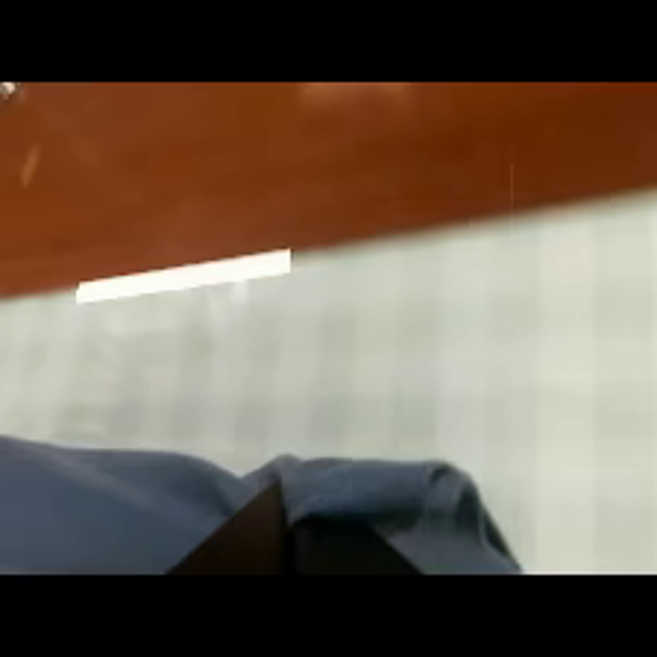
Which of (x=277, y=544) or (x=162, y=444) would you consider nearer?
(x=277, y=544)

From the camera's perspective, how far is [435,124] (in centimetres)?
56.6

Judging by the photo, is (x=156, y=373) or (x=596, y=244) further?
(x=156, y=373)

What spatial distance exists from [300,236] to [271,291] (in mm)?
58

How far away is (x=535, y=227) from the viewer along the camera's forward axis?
20.22 inches

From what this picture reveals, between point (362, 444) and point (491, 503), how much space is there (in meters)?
0.111

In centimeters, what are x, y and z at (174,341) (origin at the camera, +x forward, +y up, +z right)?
(66.8, 2.3, -11.0)

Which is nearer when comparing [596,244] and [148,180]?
[596,244]

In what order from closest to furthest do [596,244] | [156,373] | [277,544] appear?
[277,544] < [596,244] < [156,373]

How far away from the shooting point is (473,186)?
0.549 metres

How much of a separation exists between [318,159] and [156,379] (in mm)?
262

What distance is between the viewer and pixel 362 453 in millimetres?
547

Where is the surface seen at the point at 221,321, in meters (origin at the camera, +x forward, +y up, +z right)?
(0.645, 0.042, -0.061)

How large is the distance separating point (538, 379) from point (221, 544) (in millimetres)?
405

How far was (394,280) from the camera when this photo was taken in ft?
1.855

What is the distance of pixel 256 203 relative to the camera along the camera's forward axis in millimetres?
640

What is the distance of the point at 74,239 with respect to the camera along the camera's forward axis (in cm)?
72.8

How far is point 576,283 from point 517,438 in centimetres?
12.1

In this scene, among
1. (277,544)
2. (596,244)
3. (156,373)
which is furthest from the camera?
(156,373)

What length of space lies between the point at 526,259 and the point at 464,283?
49 millimetres

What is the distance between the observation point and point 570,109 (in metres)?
0.522

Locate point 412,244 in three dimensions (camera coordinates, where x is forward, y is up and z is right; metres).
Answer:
(0.564, 0.101, 0.106)

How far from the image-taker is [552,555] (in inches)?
18.43
